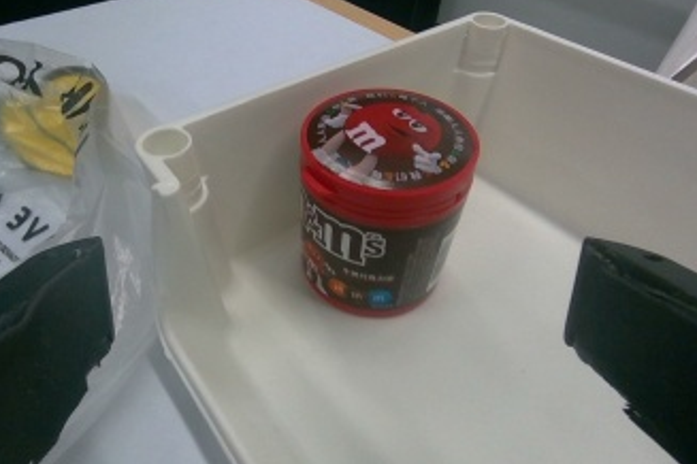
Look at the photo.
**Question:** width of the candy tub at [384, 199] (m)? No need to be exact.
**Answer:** 0.06

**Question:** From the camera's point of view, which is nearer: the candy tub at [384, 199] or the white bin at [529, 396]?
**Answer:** candy tub

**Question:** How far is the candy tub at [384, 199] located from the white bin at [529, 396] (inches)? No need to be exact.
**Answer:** 4

